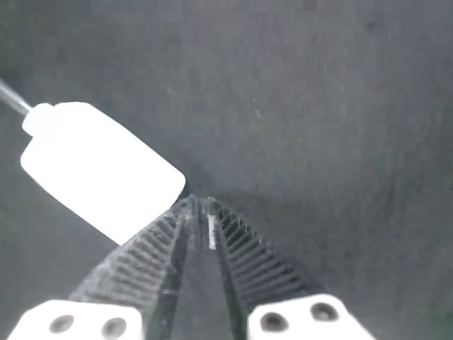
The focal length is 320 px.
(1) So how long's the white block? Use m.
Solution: It's 0.060 m long.
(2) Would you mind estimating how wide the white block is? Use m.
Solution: It's about 0.037 m across.
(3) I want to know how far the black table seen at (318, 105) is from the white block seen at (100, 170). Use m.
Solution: About 0.083 m, straight-line.
